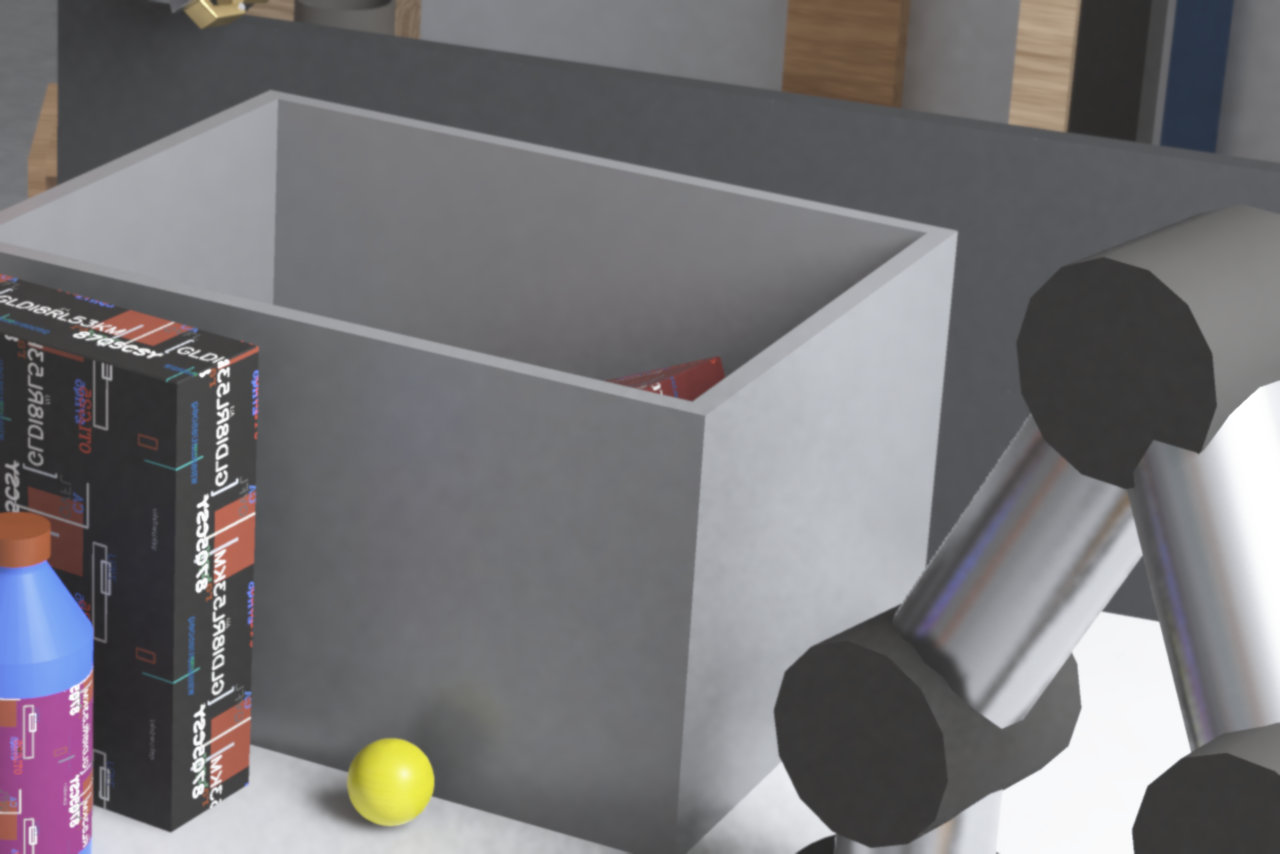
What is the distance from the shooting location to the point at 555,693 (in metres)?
1.68

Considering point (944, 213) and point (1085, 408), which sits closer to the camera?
point (1085, 408)

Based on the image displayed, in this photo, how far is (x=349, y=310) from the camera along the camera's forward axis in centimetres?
201.1

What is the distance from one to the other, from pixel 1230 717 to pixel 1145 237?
19.5 centimetres

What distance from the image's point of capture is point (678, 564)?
162.5 centimetres

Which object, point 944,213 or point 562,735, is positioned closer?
point 562,735

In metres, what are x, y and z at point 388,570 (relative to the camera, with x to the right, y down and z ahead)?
(-0.115, 0.066, 1.695)

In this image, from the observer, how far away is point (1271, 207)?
7.286ft

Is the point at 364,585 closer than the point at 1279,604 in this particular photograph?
No

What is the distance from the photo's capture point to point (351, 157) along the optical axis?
1979 mm

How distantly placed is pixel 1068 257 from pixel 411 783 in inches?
29.38

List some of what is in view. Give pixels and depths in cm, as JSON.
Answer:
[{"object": "ball", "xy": [390, 782], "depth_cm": 167.3}]

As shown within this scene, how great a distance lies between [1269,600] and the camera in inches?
53.57

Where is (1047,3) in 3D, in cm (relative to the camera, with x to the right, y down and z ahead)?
(36.6, -38.1, 332.1)

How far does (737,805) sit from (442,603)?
0.570 feet

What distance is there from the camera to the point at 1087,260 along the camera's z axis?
1.40m

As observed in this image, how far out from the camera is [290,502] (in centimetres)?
170.8

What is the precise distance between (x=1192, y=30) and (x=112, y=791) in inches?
125.60
